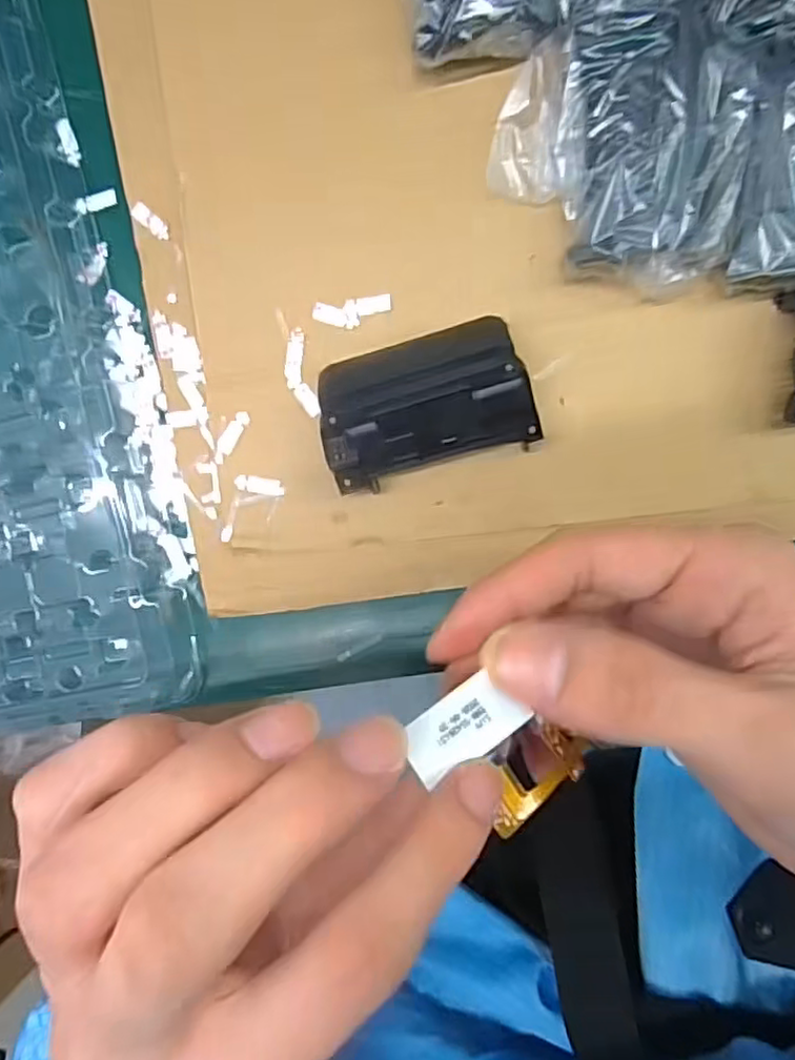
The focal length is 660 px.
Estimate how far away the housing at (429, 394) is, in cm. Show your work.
Opposite edges: (320, 438), (528, 374)
Physical size ~ 7.6 cm
Size in pixels = sqrt((528 - 320)**2 + (438 - 374)**2) = 218 px
Depth = focal length * physical size / size in pixels = 660 * 7.6 / 218 = 23.0 cm
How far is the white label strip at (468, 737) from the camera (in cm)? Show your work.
Opposite edges: (412, 770), (508, 696)
Physical size ~ 2.9 cm
Size in pixels = sqrt((508 - 412)**2 + (770 - 696)**2) = 121 px
Depth = focal length * physical size / size in pixels = 660 * 2.9 / 121 = 15.8 cm
